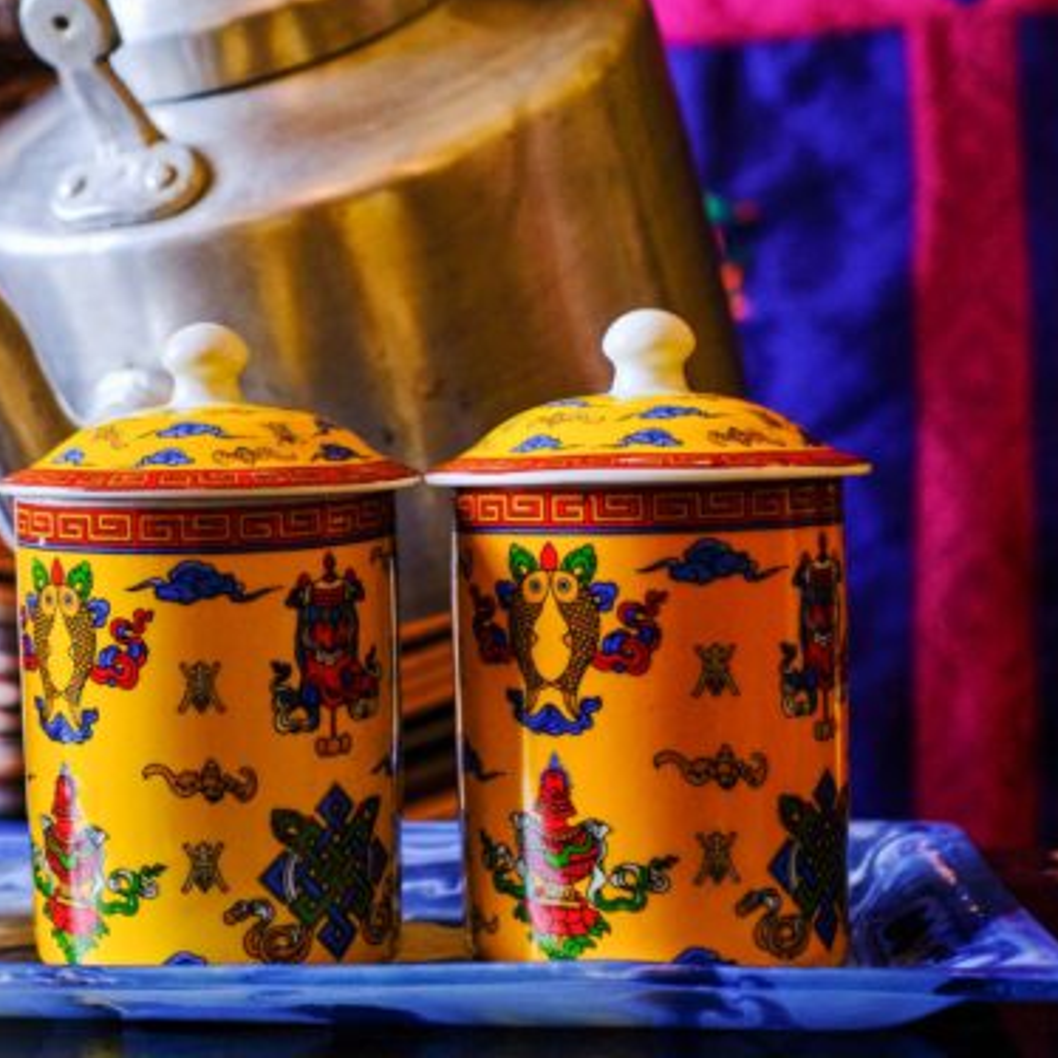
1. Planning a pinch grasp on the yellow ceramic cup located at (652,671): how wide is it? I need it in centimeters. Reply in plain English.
Measured across, the yellow ceramic cup located at (652,671) comes to 7.6 cm.
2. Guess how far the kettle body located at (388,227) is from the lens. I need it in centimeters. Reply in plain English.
The camera is separated from the kettle body located at (388,227) by 75.4 cm.
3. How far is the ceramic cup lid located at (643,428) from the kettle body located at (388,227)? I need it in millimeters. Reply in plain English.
Between the ceramic cup lid located at (643,428) and the kettle body located at (388,227), the distance is 116 mm.
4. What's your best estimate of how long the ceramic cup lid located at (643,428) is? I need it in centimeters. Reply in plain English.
The object referred to as the ceramic cup lid located at (643,428) is roughly 8.7 cm long.
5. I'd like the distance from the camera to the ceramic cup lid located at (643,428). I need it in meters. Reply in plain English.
From the lens, the ceramic cup lid located at (643,428) is about 0.656 m away.
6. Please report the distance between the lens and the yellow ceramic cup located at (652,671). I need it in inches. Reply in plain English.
From the viewpoint of this photo, the yellow ceramic cup located at (652,671) is 25.4 in away.
